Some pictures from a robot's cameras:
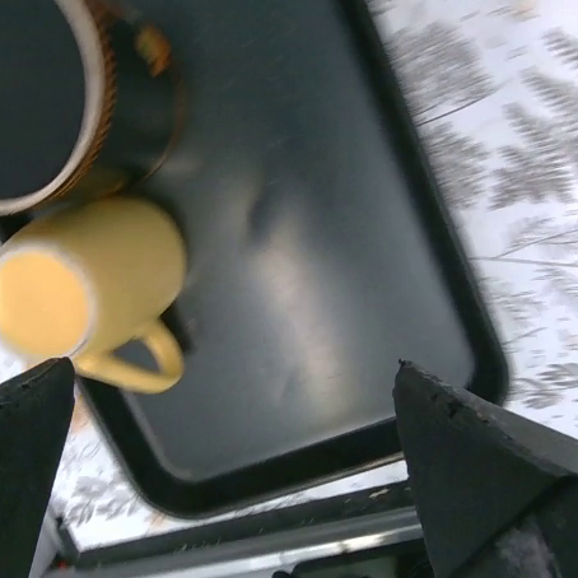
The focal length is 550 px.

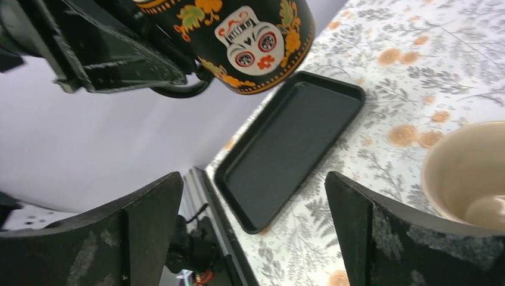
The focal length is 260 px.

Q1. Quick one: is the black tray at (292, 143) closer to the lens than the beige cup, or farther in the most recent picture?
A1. Farther

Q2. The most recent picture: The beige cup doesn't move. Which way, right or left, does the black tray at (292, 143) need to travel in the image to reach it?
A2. Right

